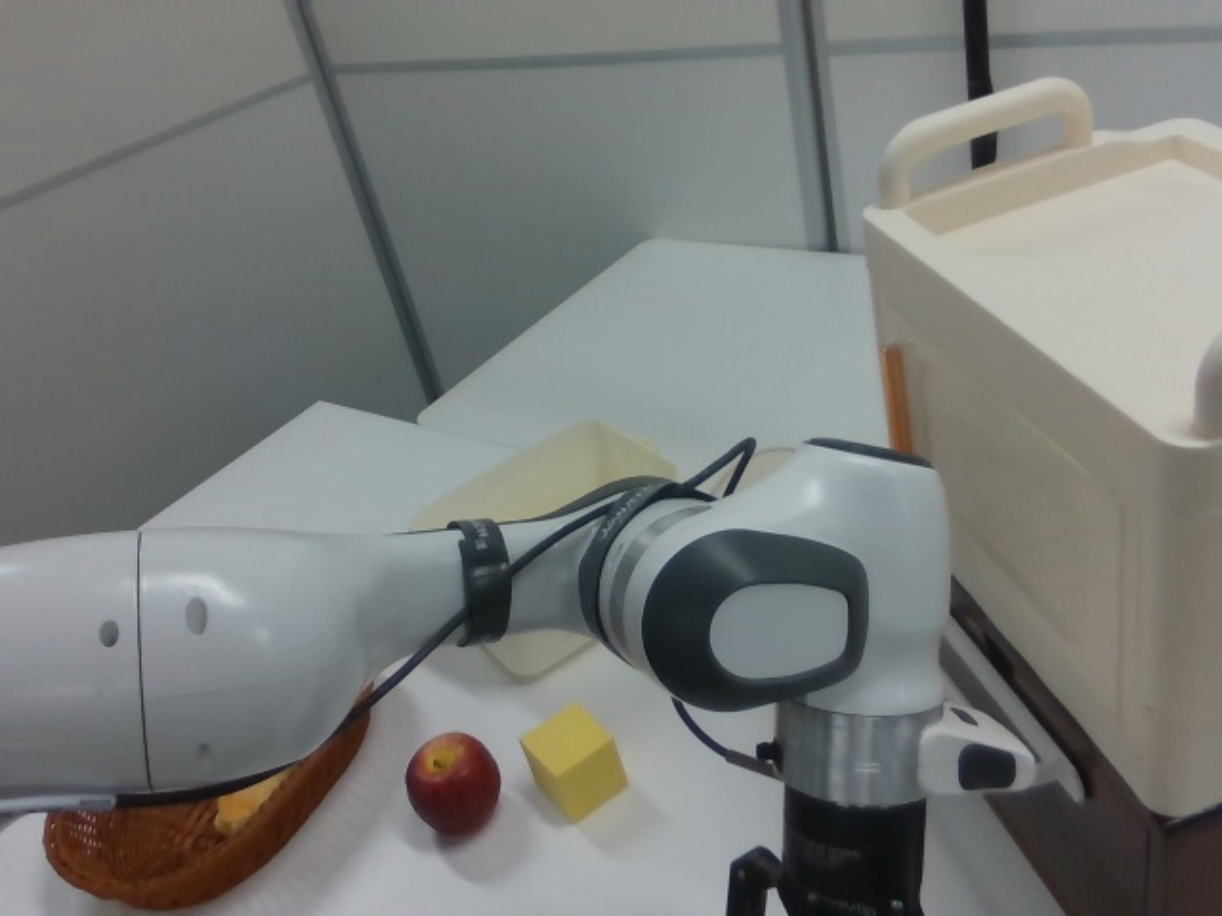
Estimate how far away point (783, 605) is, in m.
0.528
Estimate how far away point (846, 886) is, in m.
0.591
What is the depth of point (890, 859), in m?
0.590
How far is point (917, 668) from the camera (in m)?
0.577
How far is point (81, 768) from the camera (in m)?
0.442
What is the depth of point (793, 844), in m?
0.611
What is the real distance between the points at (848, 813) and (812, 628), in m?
0.126
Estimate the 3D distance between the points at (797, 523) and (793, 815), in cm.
16.8
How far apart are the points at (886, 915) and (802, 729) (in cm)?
11.2
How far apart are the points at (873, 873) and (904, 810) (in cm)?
3.6
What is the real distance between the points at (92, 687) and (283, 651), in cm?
7.0
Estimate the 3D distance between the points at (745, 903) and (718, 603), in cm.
23.8
